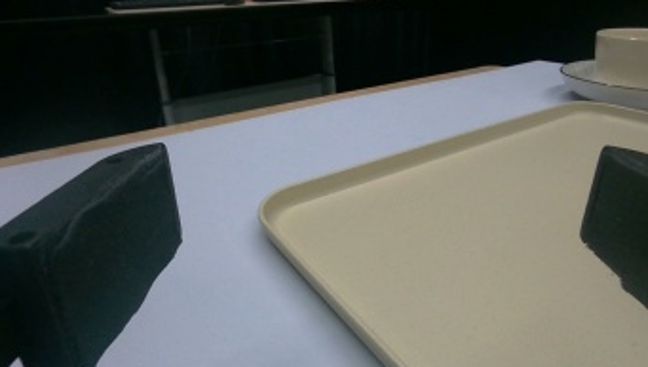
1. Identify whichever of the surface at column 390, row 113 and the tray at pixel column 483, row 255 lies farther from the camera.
The surface at column 390, row 113 is further.
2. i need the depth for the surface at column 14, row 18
Around 128.3 cm.
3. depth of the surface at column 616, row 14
78.0 cm or so.
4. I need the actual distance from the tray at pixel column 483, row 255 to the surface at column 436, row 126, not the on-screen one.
About 22.4 cm, straight-line.
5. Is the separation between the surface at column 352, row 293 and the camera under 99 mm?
No
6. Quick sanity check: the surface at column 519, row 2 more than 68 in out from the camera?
No
